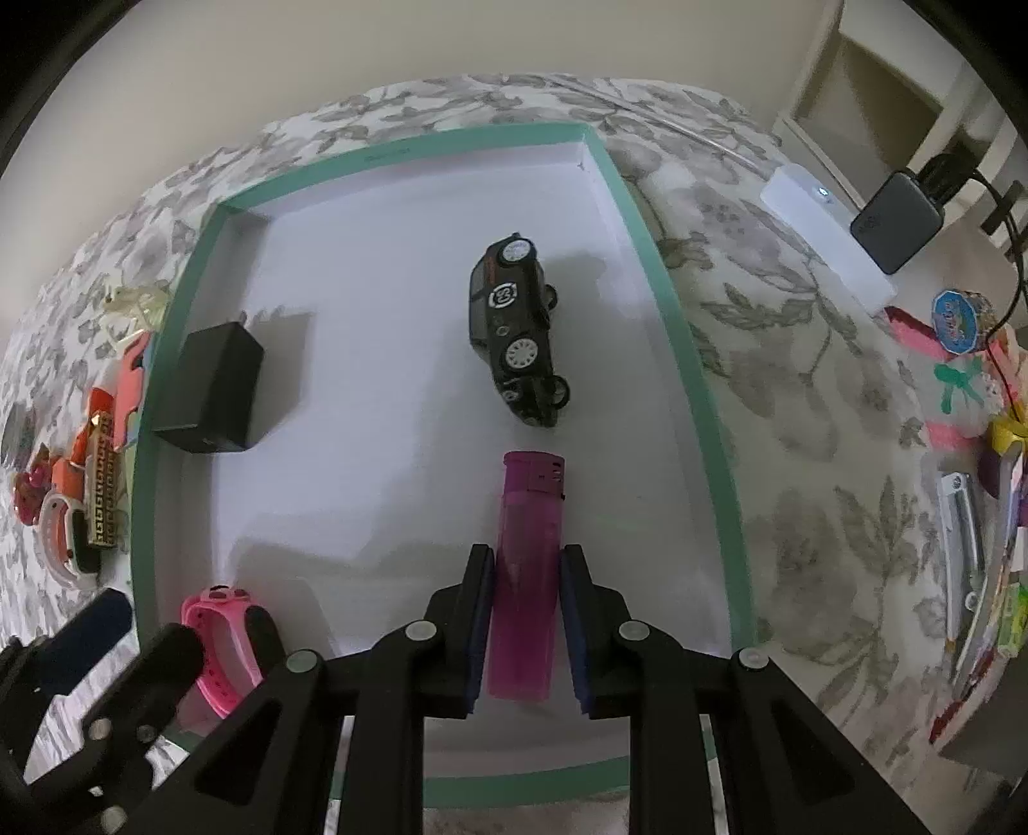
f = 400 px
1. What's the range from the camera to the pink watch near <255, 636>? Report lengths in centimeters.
Approx. 10.7 cm
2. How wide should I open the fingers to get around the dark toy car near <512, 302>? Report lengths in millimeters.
Approx. 27 mm
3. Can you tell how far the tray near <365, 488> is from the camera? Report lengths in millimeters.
Approx. 138 mm
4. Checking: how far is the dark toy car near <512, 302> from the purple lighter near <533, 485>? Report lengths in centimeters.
Approx. 6.0 cm
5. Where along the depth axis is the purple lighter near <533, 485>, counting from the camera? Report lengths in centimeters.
Approx. 12.5 cm
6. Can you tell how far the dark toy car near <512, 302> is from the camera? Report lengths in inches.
Approx. 4.8 in
